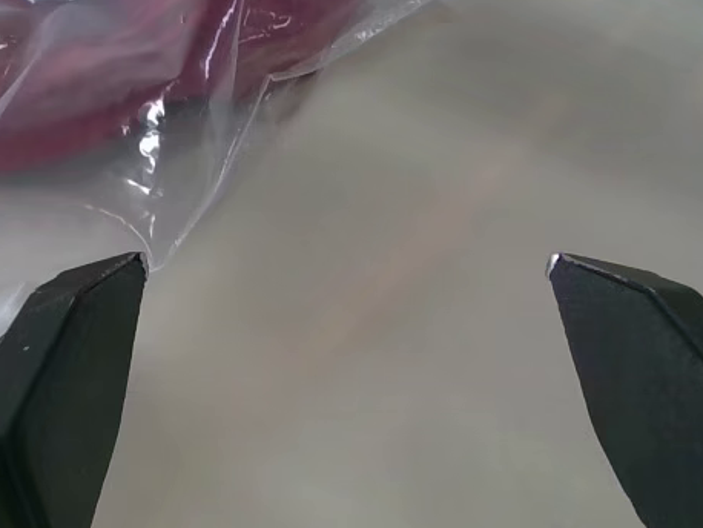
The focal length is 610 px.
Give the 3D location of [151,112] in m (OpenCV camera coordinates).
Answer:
(-0.061, -0.046, 0.179)

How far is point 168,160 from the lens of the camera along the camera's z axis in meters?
0.189

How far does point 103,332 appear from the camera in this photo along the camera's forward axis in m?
0.079

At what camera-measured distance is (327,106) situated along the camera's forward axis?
0.747 feet

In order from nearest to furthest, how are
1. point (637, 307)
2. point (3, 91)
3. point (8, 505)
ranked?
point (8, 505)
point (637, 307)
point (3, 91)

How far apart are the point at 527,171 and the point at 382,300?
3.12 inches

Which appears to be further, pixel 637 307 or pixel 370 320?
pixel 370 320

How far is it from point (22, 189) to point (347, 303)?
10.6 centimetres

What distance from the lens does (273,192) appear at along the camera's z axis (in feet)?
0.656

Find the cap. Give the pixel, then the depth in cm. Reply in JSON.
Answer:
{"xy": [39, 60], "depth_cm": 16.9}

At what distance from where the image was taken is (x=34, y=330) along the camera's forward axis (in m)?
0.067

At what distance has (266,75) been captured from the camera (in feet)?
0.668

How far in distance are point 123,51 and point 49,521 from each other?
14.9cm

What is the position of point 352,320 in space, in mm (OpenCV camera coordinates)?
(0, 16, 174)

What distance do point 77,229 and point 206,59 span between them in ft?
0.216

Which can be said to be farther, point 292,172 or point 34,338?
point 292,172

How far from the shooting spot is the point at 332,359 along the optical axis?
165mm

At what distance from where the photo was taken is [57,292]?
0.247 feet
